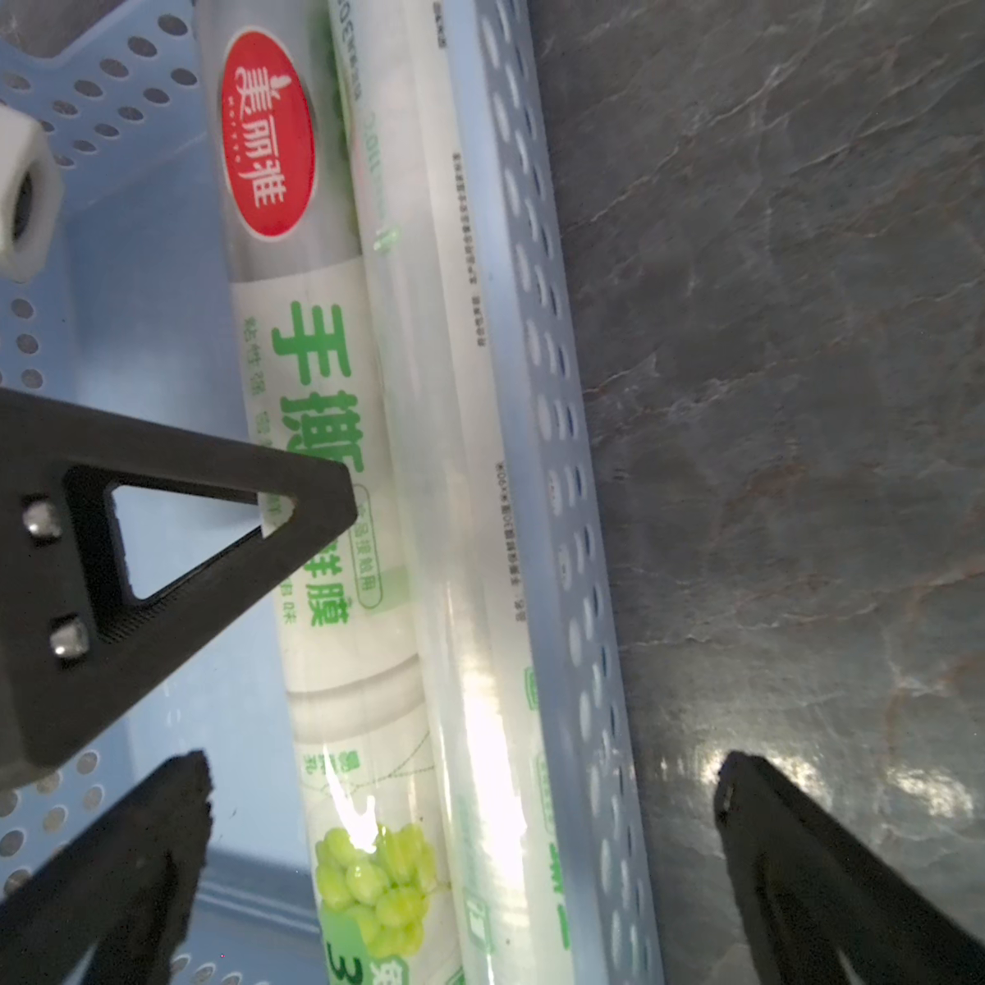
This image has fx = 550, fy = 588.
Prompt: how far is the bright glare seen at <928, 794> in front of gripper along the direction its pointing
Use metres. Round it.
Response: Depth-wise, along the approach, the bright glare seen at <928, 794> lies in front of the fingers by 0.03 metres.

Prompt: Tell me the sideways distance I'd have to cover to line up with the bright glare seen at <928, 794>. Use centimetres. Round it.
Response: The off-center distance of the bright glare seen at <928, 794> from the gripper centerline is 11 centimetres to the right.

